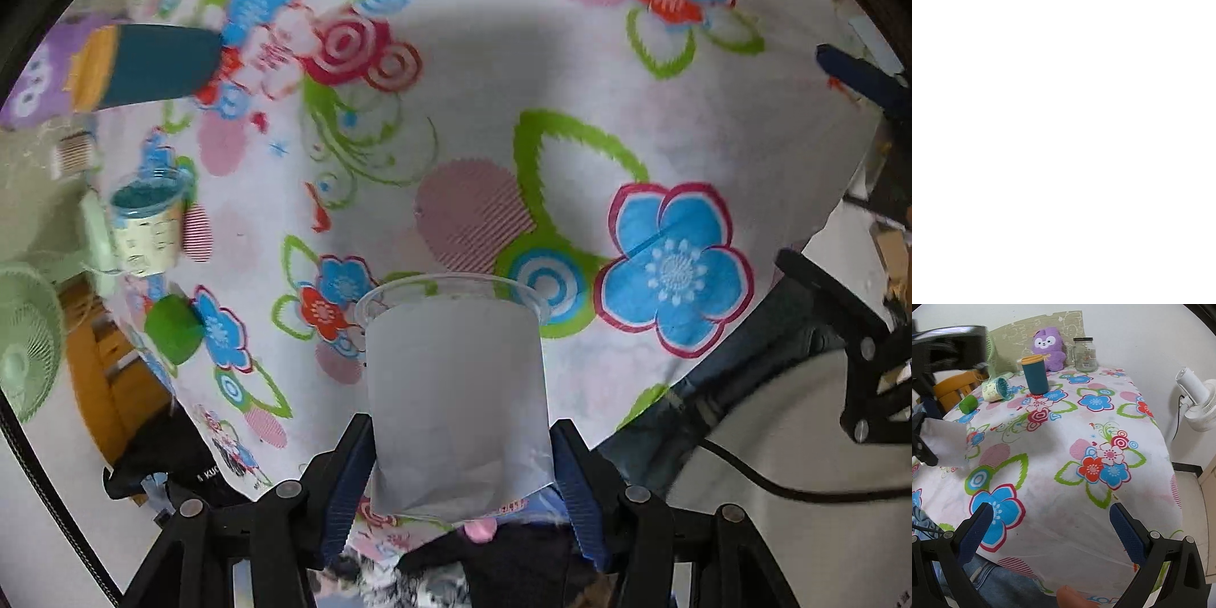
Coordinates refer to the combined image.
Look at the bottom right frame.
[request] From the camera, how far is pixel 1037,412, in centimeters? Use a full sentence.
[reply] Looking through the camera, pixel 1037,412 is about 29.8 cm away.
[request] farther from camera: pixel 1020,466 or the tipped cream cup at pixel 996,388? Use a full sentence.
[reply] Of pixel 1020,466 and the tipped cream cup at pixel 996,388, the more remote from the camera is the tipped cream cup at pixel 996,388.
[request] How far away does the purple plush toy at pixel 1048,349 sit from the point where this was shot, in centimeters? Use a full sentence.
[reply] The purple plush toy at pixel 1048,349 is at a depth of 46.6 cm.
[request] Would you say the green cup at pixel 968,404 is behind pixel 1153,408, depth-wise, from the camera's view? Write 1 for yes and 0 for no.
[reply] 0
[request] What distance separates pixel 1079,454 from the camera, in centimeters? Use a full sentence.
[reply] In this image, the depth of pixel 1079,454 is roughly 20.2 cm.
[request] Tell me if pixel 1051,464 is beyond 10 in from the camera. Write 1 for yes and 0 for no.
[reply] 0
